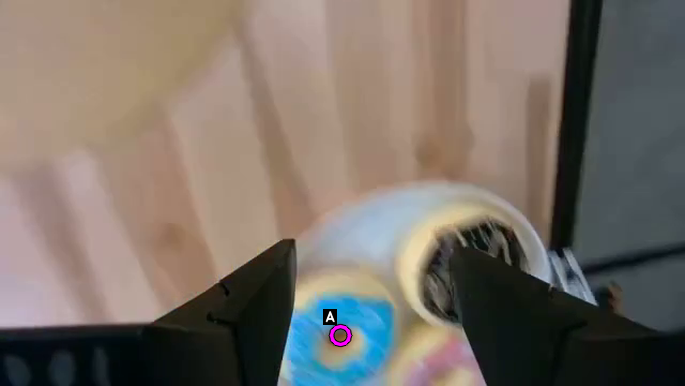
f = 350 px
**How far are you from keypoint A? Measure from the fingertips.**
about 0.117 m

